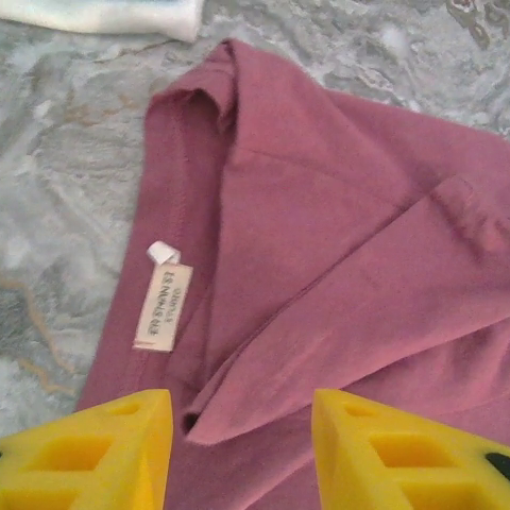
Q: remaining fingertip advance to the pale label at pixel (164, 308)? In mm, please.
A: approximately 92 millimeters
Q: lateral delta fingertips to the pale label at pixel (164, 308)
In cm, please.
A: left by 3.5 centimeters
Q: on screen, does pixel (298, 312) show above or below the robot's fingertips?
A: above
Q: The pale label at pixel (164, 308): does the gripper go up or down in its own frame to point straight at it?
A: down
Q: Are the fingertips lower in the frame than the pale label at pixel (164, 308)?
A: yes
